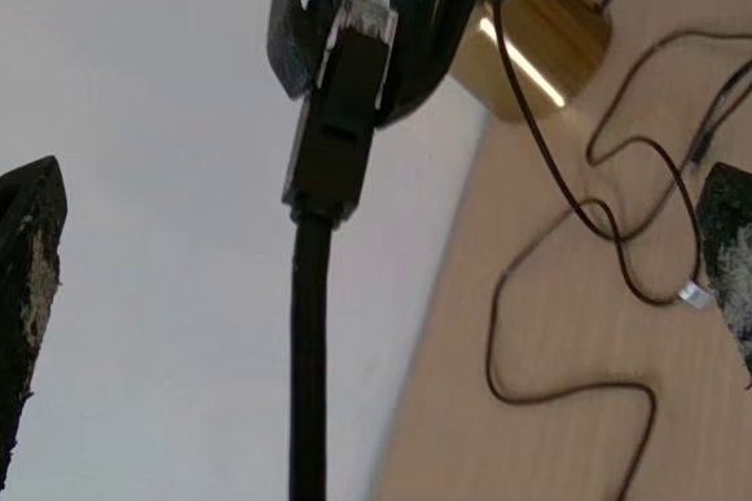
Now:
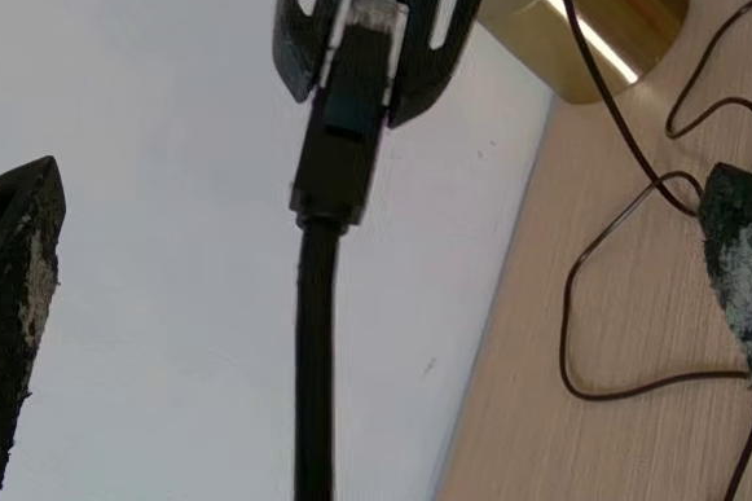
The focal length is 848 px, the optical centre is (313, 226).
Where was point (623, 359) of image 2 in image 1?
[540, 367]
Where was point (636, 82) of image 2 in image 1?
[562, 106]
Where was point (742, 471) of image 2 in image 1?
[634, 470]
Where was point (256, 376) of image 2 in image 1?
[213, 382]
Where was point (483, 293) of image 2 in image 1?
[420, 300]
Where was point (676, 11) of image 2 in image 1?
[600, 40]
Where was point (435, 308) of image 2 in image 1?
[376, 315]
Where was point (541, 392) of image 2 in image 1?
[469, 395]
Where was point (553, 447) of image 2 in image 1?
[478, 445]
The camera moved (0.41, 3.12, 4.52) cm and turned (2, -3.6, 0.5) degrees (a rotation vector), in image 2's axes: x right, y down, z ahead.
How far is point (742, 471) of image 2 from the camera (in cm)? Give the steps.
Match in image 1: (634, 470)
Lens distortion: small
Without the rotation = (634, 470) rotated by (-2, 3.6, -0.5) degrees = (703, 506)
Parallax in x = 703 − 742 = -39 px
Pixels from centre = 703 − 313 = 390 px
Depth = (focal length × move right − pixels from centre × move ahead) / parallax = (848 × 0.41 − 390 × 4.52) / (-39) = (347.68 − 1762.8) / (-39) = -1415.12 / (-39) = 36.3 cm
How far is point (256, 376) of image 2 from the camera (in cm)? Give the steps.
Match in image 1: (213, 382)
Lens distortion: small
Without the rotation = (213, 382) rotated by (-2, 3.6, -0.5) degrees = (268, 413)
Parallax in y = 413 − 376 = 37 px
Pixels from centre = 413 − 226 = 187 px
Depth = (focal length × move down − pixels from centre × move ahead) / parallax = (848 × 3.12 − 187 × 4.52) / 37 = (2645.76 − 845.24) / 37 = 1800.52 / 37 = 48.7 cm
